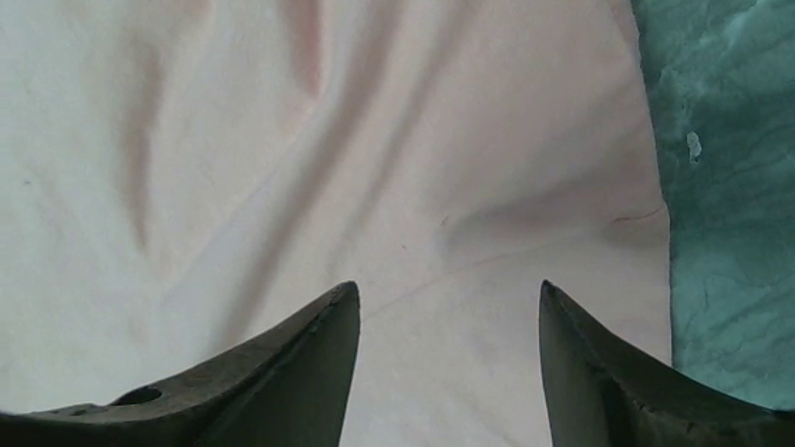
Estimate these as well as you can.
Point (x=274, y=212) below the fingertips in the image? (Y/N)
N.
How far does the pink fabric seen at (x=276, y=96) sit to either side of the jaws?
5.8 cm left, approximately.
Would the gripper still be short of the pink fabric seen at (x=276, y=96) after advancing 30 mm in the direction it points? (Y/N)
Y
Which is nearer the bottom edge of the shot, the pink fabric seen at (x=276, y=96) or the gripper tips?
The gripper tips are closer to the bottom edge than the pink fabric seen at (x=276, y=96).
